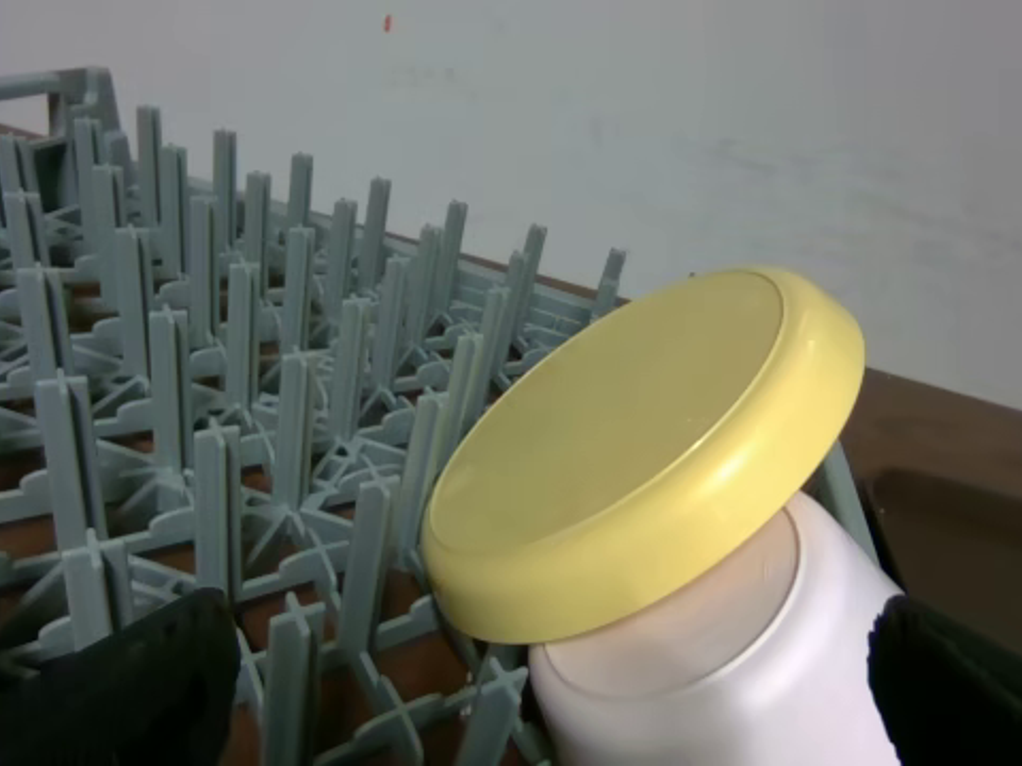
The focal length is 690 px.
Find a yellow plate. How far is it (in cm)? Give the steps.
Position in the image: (658, 437)
Opposite edges: (438, 597), (842, 309)
Size in pixels = sqrt((842 - 438)^2 + (597 - 309)^2) = 496 px
Real size ≈ 15.9 cm
Depth = focal length * real size / size in pixels = 690 * 15.9 / 496 = 22.1 cm
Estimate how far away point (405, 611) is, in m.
0.278
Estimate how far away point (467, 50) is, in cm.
53.2
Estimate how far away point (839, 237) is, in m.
0.573
